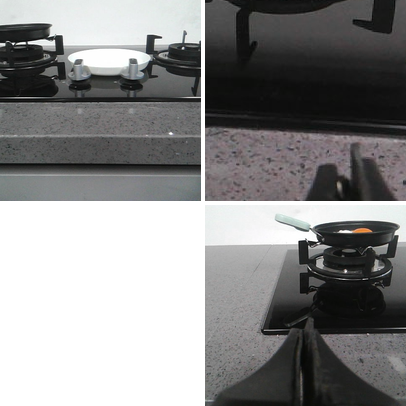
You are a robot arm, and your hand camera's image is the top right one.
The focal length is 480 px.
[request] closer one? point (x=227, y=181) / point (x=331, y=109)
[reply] Point (x=227, y=181).
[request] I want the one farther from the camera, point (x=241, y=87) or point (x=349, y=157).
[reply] Point (x=241, y=87).
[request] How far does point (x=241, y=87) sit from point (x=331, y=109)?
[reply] 5.0 cm.
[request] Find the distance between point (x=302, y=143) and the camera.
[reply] 22.4 cm.
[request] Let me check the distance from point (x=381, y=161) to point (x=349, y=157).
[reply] 1.4 cm.
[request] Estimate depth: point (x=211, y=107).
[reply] 23.8 cm.
